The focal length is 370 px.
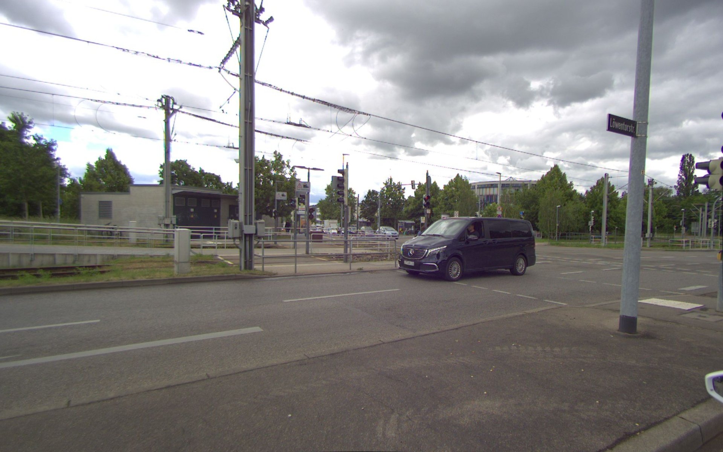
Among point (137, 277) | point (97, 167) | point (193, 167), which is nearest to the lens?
point (137, 277)

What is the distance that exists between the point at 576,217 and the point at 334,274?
6704 cm

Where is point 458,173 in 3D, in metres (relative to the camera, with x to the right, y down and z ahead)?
(16.01, -8.96, 63.15)

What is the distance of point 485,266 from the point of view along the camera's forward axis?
37.5 feet

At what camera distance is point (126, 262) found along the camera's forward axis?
12.6 metres

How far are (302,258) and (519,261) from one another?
27.5 ft

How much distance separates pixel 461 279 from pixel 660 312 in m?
4.60

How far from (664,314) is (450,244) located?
536 centimetres

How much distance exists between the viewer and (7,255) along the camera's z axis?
12502mm

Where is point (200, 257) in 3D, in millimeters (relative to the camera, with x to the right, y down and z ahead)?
(-6574, 1088, 14862)

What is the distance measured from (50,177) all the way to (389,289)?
1118 inches

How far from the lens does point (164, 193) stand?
22.2 meters

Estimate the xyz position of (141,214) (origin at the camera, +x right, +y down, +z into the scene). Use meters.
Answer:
(-16.37, -0.97, 27.19)

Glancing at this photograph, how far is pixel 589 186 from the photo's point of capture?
2677 inches

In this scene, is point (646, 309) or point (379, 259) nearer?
point (646, 309)

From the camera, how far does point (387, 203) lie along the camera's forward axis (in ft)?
258

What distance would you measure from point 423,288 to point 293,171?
86.8 ft

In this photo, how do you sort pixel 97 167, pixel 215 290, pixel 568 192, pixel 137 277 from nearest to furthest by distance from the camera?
pixel 215 290 → pixel 137 277 → pixel 97 167 → pixel 568 192

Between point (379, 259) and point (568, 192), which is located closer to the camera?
point (379, 259)

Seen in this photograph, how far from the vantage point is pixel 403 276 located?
10657 millimetres

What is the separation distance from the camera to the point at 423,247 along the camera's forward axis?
11.6m

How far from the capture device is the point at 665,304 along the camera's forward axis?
23.8ft

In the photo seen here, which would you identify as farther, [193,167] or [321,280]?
[193,167]
